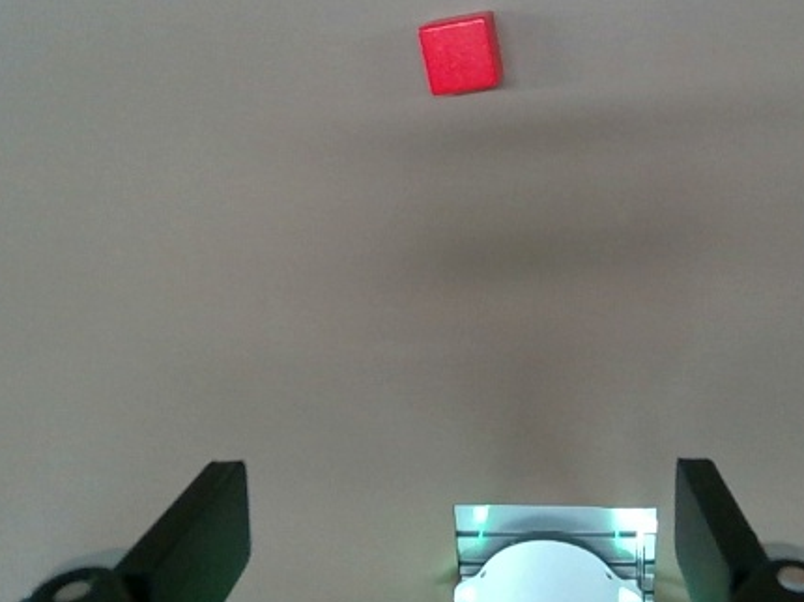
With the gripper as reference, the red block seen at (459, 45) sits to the left.
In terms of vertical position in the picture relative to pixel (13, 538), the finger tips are further up.
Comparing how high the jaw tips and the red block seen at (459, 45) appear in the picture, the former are lower.
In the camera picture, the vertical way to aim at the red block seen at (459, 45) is up.
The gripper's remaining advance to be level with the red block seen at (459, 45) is 359 millimetres.
